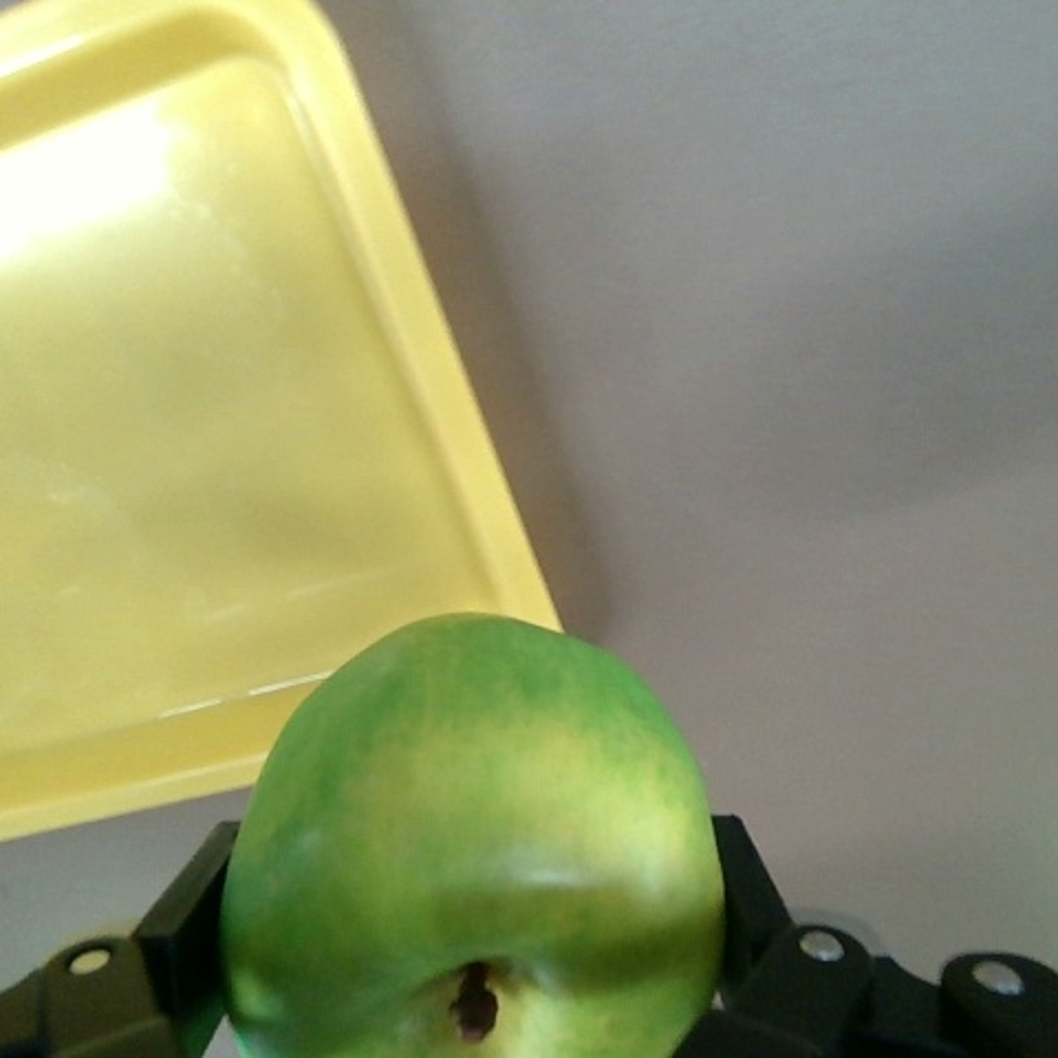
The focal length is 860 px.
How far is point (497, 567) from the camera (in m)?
0.291
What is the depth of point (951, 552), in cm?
31.8
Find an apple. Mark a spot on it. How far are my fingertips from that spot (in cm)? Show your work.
Where the fingertips would meet: at (480, 843), depth ≈ 16.4 cm
Apple: at (474, 869), depth ≈ 10.7 cm
Forward = object depth - fingertip depth = 10.7 - 16.4 = -5.7 cm
Right of the fingertips ≈ 0.3 cm
Down from the fingertips ≈ -1.7 cm
Distance = √(forward² + right² + down²) = √((-5.7)² + 0.3² + (-1.7)²) = 6.0 cm
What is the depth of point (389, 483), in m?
0.305
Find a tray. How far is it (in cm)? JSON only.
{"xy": [162, 452], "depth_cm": 30.3}
